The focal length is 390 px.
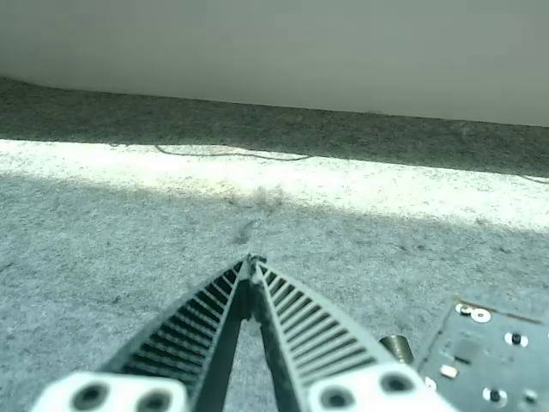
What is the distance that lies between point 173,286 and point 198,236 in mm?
48

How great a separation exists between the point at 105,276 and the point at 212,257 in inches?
2.83

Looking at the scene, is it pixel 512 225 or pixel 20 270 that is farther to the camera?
pixel 512 225

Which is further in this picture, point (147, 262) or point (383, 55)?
point (383, 55)

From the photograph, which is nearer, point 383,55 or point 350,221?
point 350,221

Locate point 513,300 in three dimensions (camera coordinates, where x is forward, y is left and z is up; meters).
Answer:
(0.249, -0.153, -0.061)

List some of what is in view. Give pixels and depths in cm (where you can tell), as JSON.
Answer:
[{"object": "circuit board", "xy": [493, 360]}, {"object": "metal cylinder", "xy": [396, 348], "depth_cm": 20.9}]

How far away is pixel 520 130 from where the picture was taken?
0.42 metres

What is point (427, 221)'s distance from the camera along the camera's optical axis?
1.008ft

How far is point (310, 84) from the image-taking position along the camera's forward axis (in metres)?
0.44

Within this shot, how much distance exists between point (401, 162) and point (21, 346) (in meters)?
0.33

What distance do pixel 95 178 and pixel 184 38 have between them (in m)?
0.19

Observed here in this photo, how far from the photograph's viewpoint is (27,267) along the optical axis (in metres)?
0.27

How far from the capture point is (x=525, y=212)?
0.32 meters

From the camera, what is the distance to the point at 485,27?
1.238 feet

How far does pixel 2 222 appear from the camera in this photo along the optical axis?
0.997 feet

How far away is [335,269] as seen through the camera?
0.879 feet

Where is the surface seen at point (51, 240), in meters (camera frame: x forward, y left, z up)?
(0.289, 0.167, -0.026)
